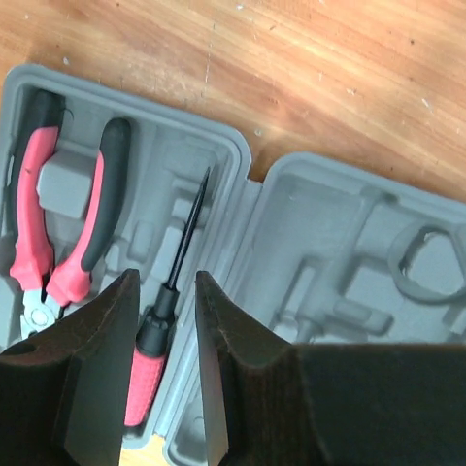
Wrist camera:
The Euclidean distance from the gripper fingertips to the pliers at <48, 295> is 9 centimeters.
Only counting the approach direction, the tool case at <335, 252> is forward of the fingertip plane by 3 centimeters.
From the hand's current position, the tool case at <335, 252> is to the right.
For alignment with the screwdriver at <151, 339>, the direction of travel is left.
